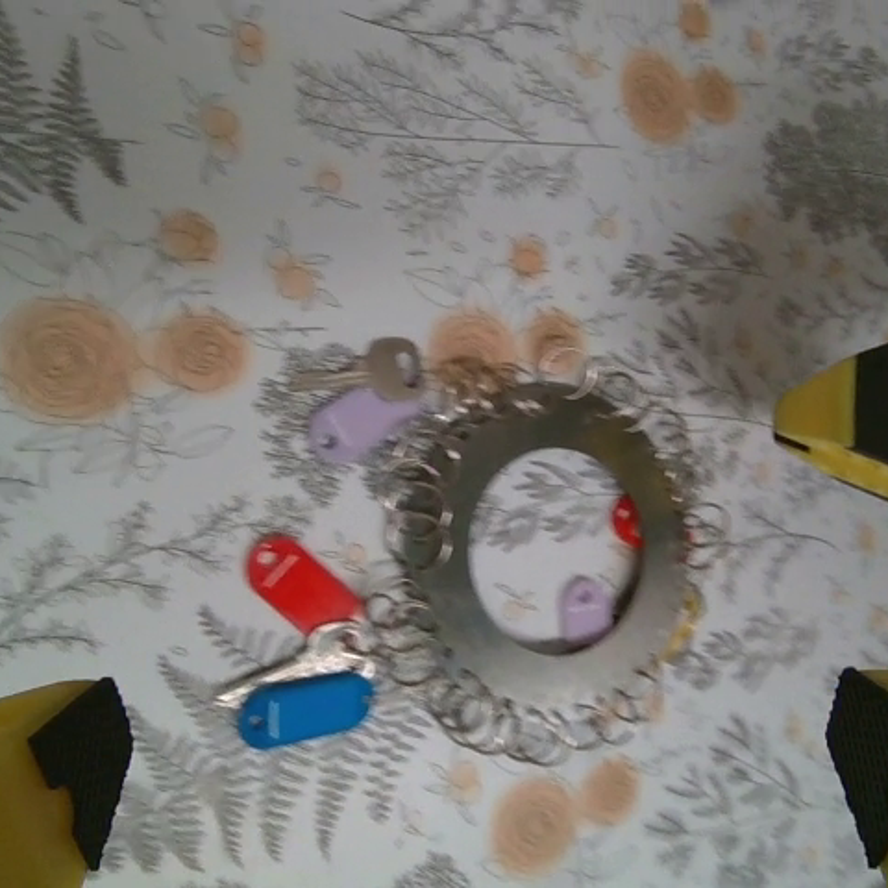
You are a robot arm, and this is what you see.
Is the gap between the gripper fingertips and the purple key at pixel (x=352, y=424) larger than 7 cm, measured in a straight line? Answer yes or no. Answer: yes
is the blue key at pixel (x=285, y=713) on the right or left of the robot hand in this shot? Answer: left
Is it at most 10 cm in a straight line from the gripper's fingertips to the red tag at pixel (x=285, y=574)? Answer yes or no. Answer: no
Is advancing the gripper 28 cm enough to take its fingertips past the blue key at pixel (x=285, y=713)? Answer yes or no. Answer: yes
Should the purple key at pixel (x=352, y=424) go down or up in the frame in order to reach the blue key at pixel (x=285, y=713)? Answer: down
